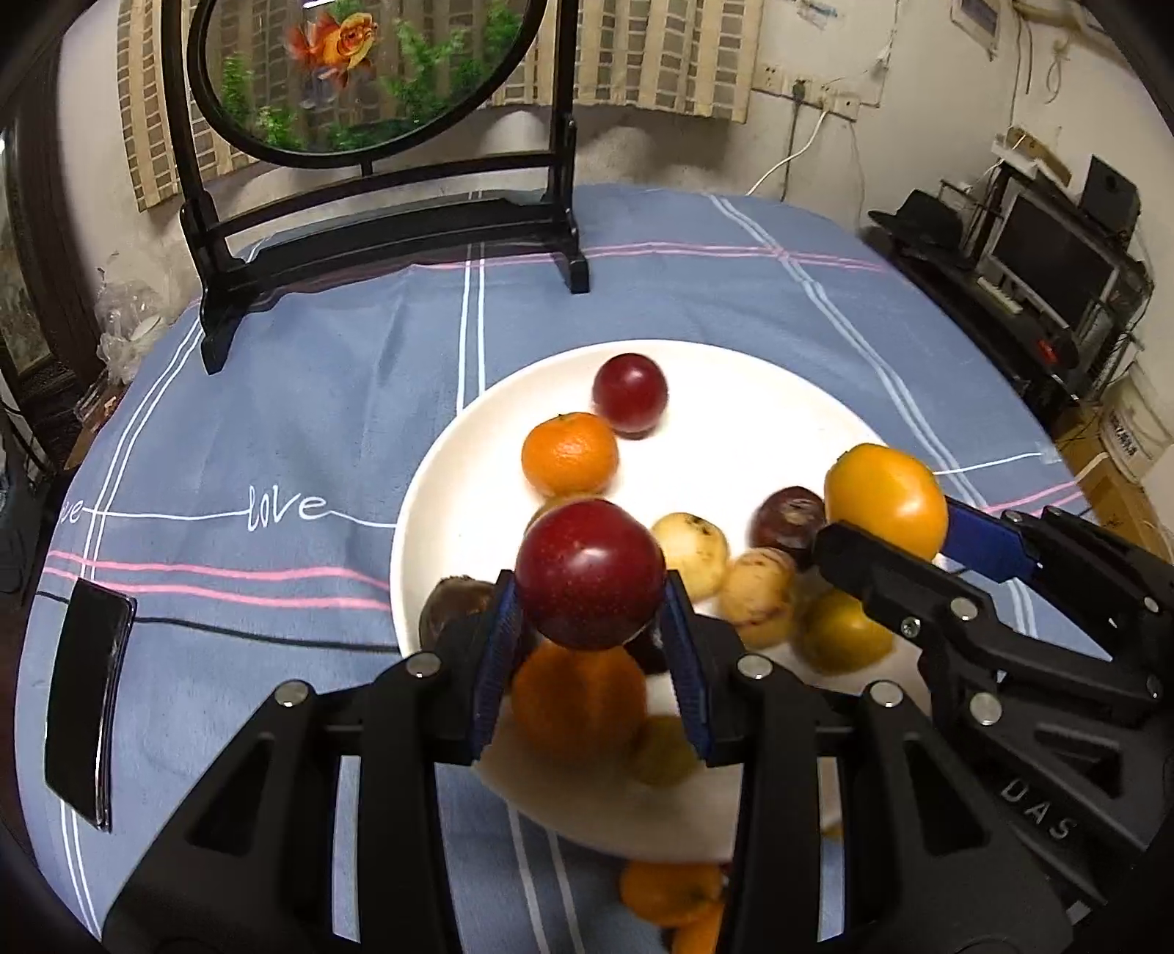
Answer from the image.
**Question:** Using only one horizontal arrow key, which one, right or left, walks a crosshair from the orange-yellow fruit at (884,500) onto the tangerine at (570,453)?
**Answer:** left

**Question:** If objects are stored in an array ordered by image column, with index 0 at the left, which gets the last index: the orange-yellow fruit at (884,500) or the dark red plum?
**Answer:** the orange-yellow fruit

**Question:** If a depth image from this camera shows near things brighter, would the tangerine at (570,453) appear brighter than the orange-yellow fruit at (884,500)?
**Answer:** no

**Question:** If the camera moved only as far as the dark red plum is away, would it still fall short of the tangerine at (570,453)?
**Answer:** yes

